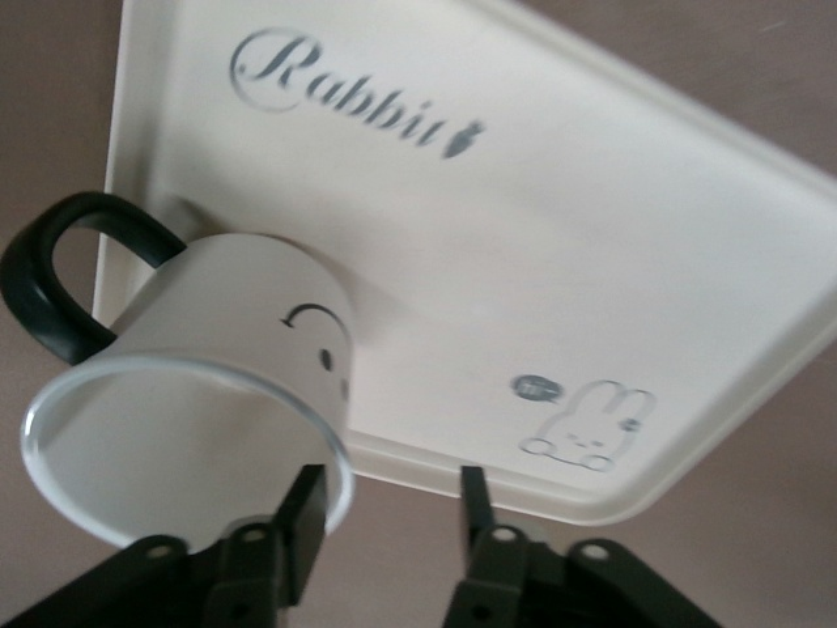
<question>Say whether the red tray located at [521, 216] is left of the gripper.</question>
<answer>not in this picture</answer>
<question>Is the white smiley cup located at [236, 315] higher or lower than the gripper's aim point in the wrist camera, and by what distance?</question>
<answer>2.5 inches up</answer>
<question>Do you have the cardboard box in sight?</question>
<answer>no</answer>
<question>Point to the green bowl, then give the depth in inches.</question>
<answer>no green bowl visible</answer>
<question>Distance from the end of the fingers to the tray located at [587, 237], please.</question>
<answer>approximately 5.2 inches</answer>
